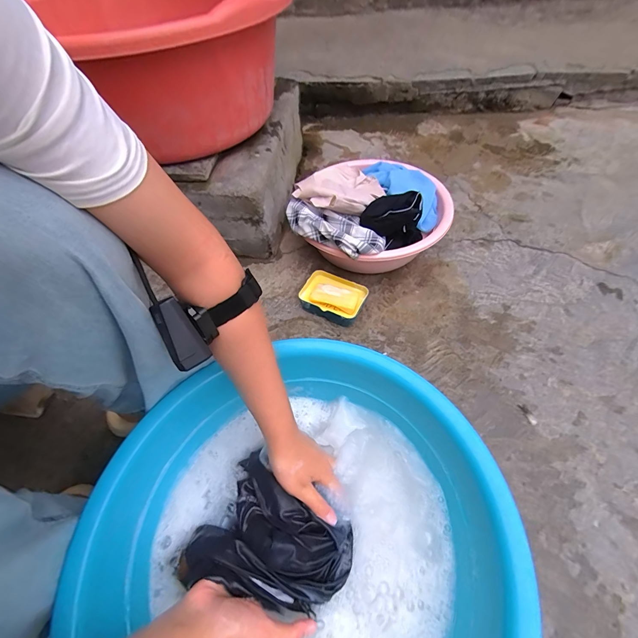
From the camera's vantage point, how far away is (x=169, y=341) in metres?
0.307

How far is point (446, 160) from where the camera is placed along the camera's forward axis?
3.283ft

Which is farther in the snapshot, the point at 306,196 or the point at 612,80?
the point at 612,80

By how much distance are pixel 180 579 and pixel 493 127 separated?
4.594ft

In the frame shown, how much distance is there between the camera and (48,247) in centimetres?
21.0

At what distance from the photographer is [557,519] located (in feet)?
1.464

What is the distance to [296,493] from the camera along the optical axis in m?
0.380

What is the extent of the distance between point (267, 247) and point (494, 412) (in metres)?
0.587

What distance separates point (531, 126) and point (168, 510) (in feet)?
4.725

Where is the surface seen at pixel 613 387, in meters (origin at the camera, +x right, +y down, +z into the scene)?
(0.513, 0.118, 0.546)

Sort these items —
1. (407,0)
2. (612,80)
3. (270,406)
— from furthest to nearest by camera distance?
(407,0), (612,80), (270,406)

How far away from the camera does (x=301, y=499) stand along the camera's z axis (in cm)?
38.1

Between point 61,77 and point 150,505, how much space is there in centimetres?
44.3

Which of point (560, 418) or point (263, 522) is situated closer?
point (263, 522)

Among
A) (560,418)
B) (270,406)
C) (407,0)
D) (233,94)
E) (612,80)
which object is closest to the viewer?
(270,406)

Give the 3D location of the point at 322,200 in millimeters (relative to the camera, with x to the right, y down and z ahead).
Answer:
(9, -254, 686)

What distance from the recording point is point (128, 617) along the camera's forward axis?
0.346 metres

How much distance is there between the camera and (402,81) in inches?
43.17

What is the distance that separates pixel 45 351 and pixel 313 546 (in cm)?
34.2

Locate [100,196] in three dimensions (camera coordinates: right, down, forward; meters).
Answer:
(-0.154, -0.087, 0.229)

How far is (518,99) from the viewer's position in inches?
42.95

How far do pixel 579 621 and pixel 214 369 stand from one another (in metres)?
0.557

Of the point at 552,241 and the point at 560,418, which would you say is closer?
the point at 560,418
